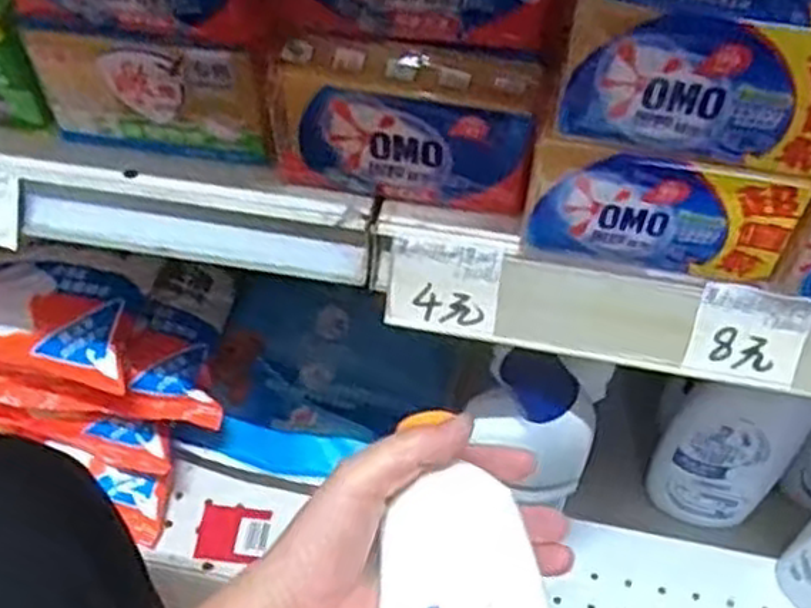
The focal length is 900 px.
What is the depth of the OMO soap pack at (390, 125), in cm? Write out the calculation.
Edge pixels: (268, 100), (535, 141)
Physical span: about 12.1 cm
Span in the image = sqrt((535 - 268)^2 + (141 - 100)^2) = 270 px
Distance from the camera = focal length * physical span / span in the image = 900 * 12.1 / 270 = 40.3 cm
